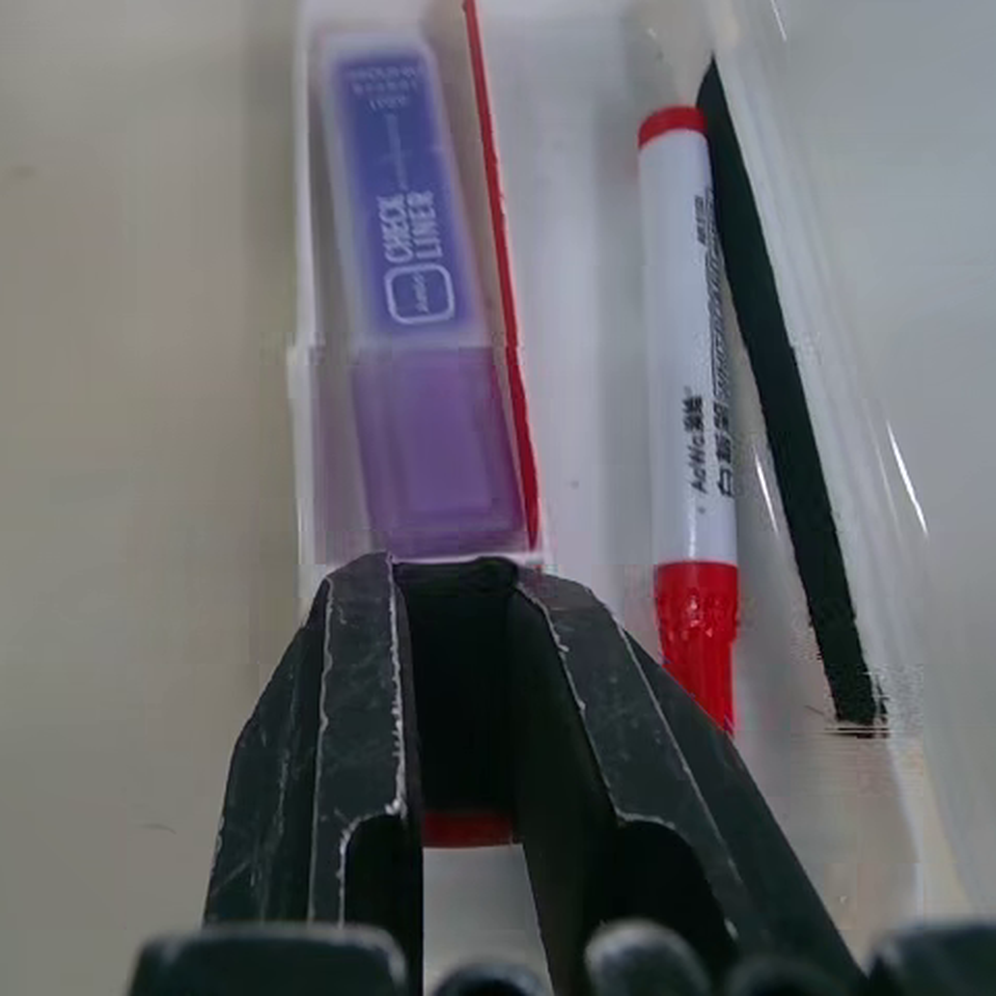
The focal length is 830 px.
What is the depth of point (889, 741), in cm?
12.4
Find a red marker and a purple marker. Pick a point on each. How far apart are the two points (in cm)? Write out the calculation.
Red marker: at (685, 310), depth ≈ 14.9 cm
Purple marker: at (430, 416), depth ≈ 13.9 cm
Gap in the image plane ≈ 5.1 cm
Depth gap = 14.9 − 13.9 = 1.0 cm
Total distance = √(gap in the image plane² + depth gap²) = √(5.1² + 1.0²) = 5.2 cm
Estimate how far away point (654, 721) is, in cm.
6.4
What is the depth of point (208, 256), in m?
0.162
